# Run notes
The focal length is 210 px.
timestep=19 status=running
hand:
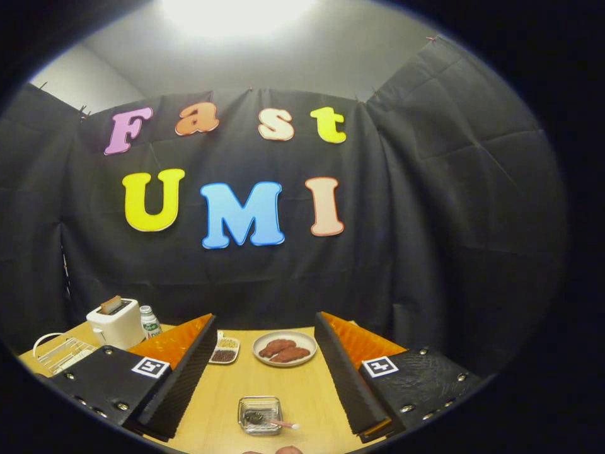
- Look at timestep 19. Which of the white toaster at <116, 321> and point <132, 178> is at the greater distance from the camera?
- point <132, 178>
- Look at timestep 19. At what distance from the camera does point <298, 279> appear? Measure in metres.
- 0.880 m
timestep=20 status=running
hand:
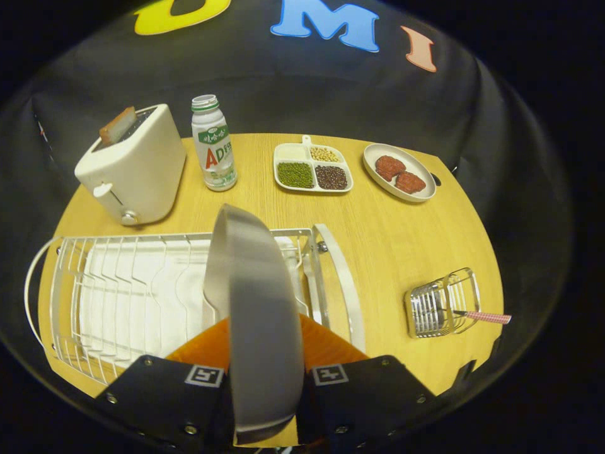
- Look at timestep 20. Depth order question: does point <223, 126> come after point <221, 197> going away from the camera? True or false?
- false
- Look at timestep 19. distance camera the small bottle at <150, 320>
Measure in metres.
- 0.396 m
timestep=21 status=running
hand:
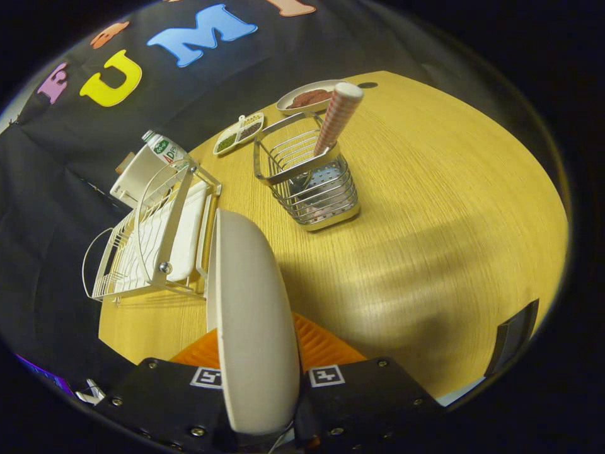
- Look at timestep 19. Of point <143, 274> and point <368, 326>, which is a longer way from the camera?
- point <368, 326>
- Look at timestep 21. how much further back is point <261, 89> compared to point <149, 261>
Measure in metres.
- 0.248 m
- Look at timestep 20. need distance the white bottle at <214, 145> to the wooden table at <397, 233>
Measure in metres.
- 0.353 m
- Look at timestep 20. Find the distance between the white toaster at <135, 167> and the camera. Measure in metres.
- 0.188 m
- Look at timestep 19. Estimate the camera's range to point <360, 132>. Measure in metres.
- 1.005 m
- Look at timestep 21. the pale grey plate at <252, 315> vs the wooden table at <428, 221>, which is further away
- the wooden table
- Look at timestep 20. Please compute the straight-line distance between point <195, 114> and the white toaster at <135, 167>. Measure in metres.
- 0.113 m
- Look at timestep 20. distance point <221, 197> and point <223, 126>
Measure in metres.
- 0.148 m
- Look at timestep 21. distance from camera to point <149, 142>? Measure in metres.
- 0.373 m
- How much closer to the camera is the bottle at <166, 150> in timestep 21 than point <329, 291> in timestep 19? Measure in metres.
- 0.514 m
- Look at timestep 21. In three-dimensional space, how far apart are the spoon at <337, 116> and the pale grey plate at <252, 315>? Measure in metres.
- 0.113 m
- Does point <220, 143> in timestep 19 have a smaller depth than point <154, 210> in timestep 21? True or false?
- false
